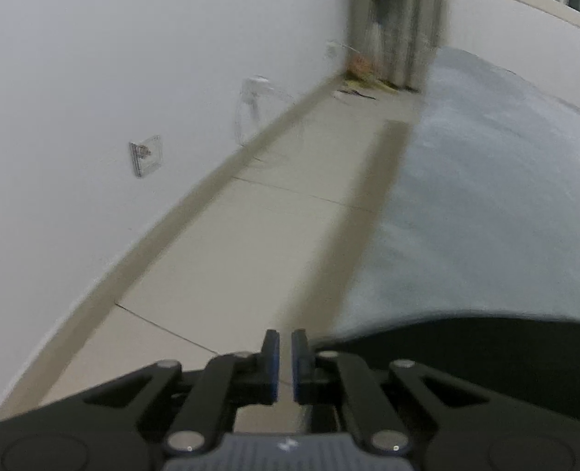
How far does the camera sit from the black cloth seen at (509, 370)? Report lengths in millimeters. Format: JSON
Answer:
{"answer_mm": 193}
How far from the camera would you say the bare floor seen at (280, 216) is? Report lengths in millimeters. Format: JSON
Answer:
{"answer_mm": 1040}
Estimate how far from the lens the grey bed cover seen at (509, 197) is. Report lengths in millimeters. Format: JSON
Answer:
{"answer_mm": 369}
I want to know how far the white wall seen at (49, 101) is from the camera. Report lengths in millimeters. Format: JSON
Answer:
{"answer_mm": 487}
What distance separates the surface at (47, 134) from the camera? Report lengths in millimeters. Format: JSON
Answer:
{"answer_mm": 505}
